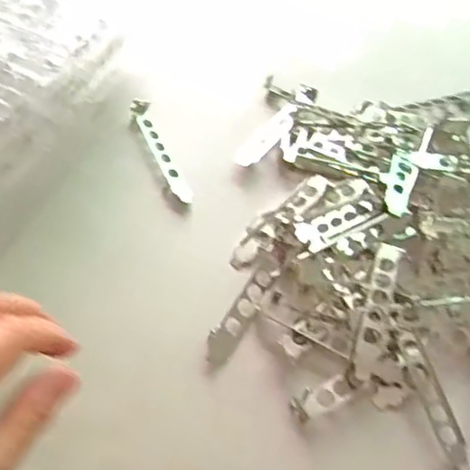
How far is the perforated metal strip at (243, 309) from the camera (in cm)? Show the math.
Edges: (269, 266), (209, 362)
Actual size ≈ 9.0 cm
Size in the image = √((269 - 209)² + (362 - 266)²) = 113 px
Focal length ≈ 590 px
Depth = focal length · actual size / size in the image = 590 · 9.0 / 113 = 47.0 cm
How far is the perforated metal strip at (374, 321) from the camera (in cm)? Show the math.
Edges: (383, 242), (381, 378)
Actual size ≈ 10.4 cm
Size in the image = √((383 - 381)² + (378 - 242)²) = 136 px
Depth = focal length · actual size / size in the image = 590 · 10.4 / 136 = 45.1 cm
